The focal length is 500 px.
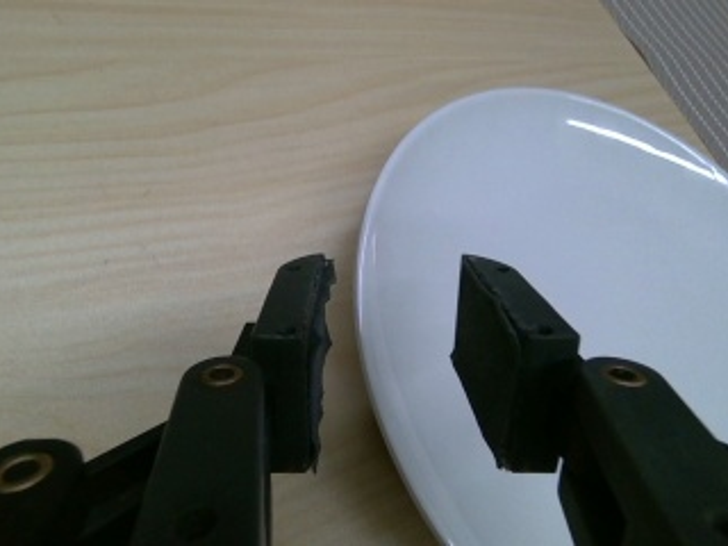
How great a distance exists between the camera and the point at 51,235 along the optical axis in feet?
0.473

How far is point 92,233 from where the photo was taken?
0.148 meters

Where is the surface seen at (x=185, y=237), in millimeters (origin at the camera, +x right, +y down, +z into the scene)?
(-57, -11, 157)

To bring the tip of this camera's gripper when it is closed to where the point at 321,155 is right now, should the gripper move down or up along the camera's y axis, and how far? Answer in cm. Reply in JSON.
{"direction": "up", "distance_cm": 5.3}

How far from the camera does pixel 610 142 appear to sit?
0.223 metres

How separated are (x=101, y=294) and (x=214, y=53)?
110 millimetres

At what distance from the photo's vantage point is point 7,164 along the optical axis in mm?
149

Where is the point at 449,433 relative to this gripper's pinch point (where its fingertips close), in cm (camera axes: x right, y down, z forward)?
(1.7, 3.7, 2.5)

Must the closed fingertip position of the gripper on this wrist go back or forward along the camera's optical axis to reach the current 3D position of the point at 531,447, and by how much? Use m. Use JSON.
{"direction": "back", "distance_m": 0.038}

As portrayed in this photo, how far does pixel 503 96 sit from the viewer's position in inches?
8.09

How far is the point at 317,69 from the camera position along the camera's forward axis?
0.210 meters

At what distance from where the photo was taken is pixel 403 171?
0.173m

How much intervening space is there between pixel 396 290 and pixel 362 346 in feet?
0.124

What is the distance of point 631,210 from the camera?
0.721ft

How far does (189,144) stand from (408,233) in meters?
0.083

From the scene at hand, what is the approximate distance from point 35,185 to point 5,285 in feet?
0.113

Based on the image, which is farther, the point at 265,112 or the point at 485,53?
the point at 485,53

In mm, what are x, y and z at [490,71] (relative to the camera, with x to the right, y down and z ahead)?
(63, -101, 248)

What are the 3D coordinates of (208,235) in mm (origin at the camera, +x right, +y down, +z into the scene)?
(-51, -12, 160)

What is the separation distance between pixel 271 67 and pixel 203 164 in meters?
0.059

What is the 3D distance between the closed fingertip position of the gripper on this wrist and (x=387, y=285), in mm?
45

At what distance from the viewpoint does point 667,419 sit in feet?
0.203

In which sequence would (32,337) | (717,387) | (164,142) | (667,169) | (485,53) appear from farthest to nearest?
(485,53) → (667,169) → (717,387) → (164,142) → (32,337)

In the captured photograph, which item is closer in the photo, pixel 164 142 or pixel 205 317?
pixel 205 317

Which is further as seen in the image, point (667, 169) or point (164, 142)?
point (667, 169)

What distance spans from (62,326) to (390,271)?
0.317ft

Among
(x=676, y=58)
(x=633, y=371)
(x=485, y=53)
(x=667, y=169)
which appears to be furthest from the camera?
(x=676, y=58)
